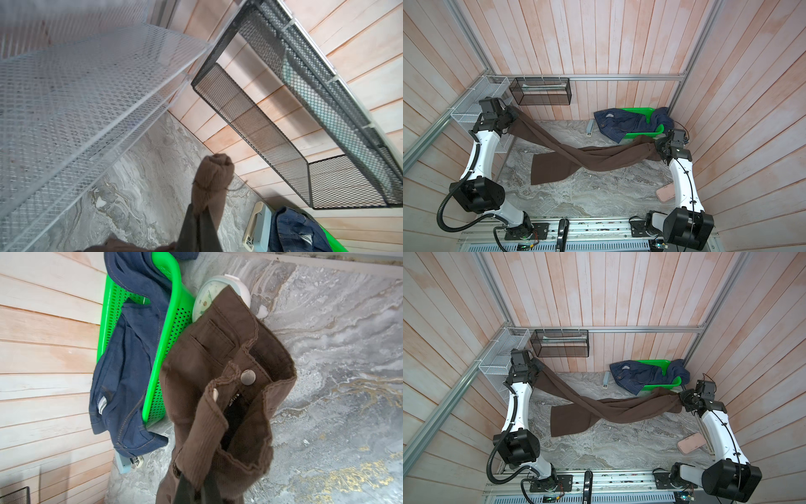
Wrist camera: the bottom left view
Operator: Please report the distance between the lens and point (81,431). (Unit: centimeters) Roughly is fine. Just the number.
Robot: 51
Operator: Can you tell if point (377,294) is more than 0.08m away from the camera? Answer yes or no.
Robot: Yes.
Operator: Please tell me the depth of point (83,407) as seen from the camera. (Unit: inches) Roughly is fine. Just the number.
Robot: 19
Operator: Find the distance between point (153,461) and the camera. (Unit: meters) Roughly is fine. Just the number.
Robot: 0.46
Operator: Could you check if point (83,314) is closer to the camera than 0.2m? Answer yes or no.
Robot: No.
